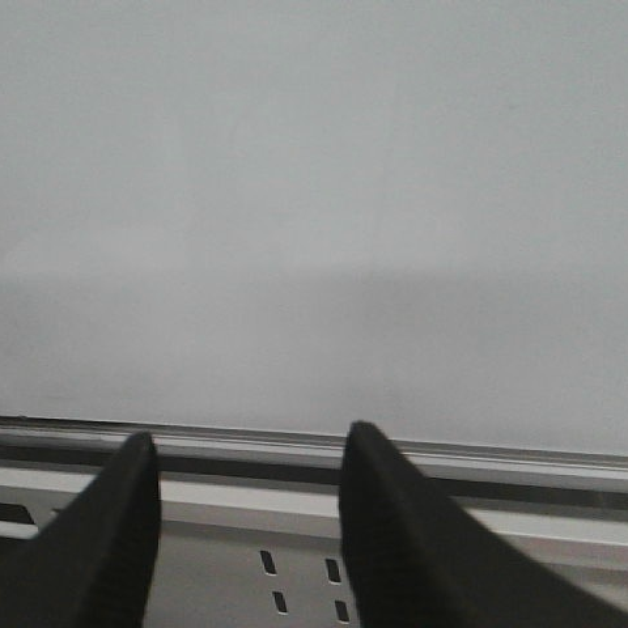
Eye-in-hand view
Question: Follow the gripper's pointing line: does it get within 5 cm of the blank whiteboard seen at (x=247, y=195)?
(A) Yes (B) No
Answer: (A)

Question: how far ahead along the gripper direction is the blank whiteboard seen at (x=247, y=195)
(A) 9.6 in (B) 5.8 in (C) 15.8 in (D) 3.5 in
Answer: (B)

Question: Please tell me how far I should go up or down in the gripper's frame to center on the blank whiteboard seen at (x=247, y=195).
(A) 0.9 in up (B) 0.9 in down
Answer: (A)

